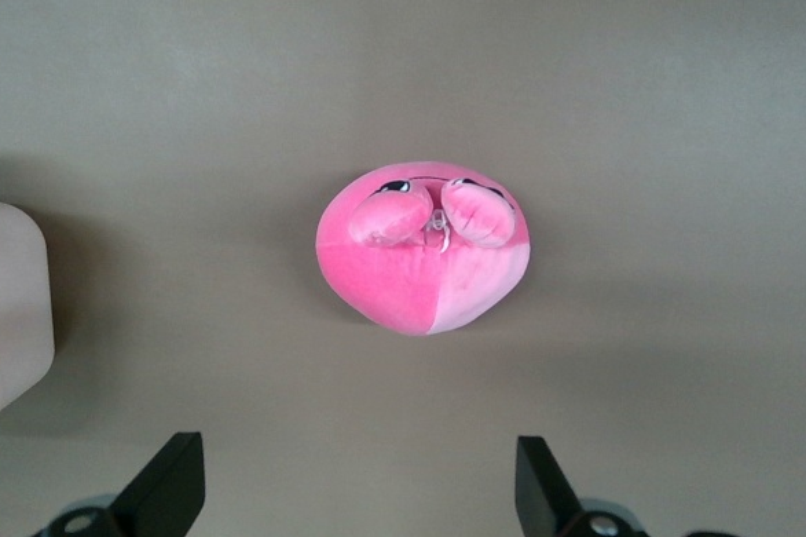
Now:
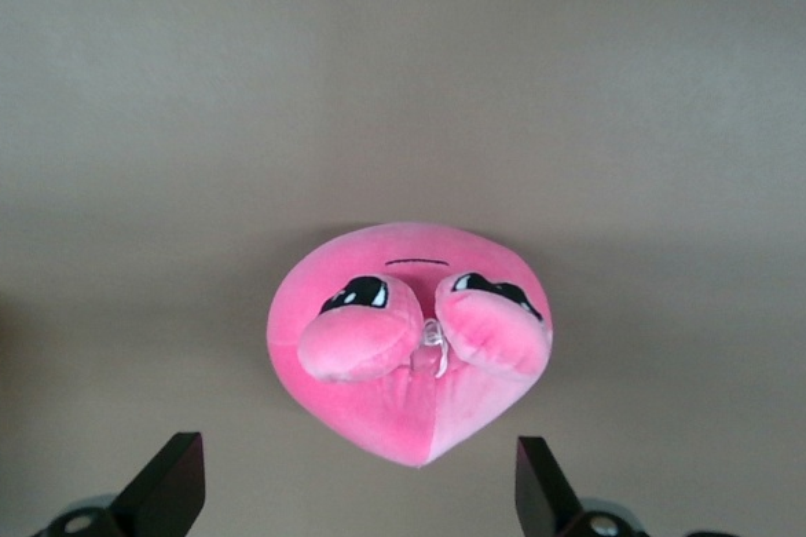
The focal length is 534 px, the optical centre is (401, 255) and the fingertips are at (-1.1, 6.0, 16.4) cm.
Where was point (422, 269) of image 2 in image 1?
[433, 182]
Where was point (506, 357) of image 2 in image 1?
[487, 223]
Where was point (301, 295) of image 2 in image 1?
[345, 206]
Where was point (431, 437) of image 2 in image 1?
[437, 299]
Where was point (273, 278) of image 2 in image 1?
[317, 211]
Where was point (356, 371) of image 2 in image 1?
[389, 229]
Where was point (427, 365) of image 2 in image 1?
[435, 243]
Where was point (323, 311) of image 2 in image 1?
[367, 198]
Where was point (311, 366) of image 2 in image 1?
[359, 231]
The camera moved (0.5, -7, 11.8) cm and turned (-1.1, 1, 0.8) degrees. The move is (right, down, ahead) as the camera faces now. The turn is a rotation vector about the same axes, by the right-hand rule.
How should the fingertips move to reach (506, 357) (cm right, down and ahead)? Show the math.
In image 1: (487, 223)
Lens distortion: small
With the camera's turn undone = (487, 223) rotated by (1.1, -1, -0.8) degrees = (477, 212)
Shift in y = 212 - 357 = -145 px
Pixels from centre = 212 - 255 = -43 px
Depth = (focal length × move down - pixels from centre × move ahead) / shift = (534 × (-7) - (-43) × 11.8) / (-145) = (-3738 - (-507.4)) / (-145) = -3230.6 / (-145) = 22.3 cm
Right of the camera = (x - centre x) × depth / focal length = (506 - 401) × 22.3 / 534 = 4.4 cm
Down from the camera = (y - centre y) × depth / focal length = (357 - 255) × 22.3 / 534 = 4.3 cm
From the fingertips = (right, down, depth) - fingertips = (4.4, 4.3, 22.3) - (-1.1, 6.0, 16.4) = (5.5, -1.7, 5.9) cm
Would the fingertips close on that exact spot? no
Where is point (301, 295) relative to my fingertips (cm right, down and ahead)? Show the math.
In image 1: (345, 206)
Lens distortion: small
With the camera's turn undone = (345, 206) rotated by (1.1, -1, -0.8) degrees = (335, 196)
Shift in y = 196 - 295 = -99 px
Pixels from centre = 196 - 255 = -59 px
Depth = (focal length × move down - pixels from centre × move ahead) / shift = (534 × (-7) - (-59) × 11.8) / (-99) = (-3738 - (-696.2)) / (-99) = -3041.8 / (-99) = 30.7 cm
Right of the camera = (x - centre x) × depth / focal length = (301 - 401) × 30.7 / 534 = -5.7 cm
Down from the camera = (y - centre y) × depth / focal length = (295 - 255) × 30.7 / 534 = 2.3 cm
From the fingertips = (right, down, depth) - fingertips = (-5.7, 2.3, 30.7) - (-1.1, 6.0, 16.4) = (-4.6, -3.7, 14.3) cm
Would the fingertips close on that exact spot? no
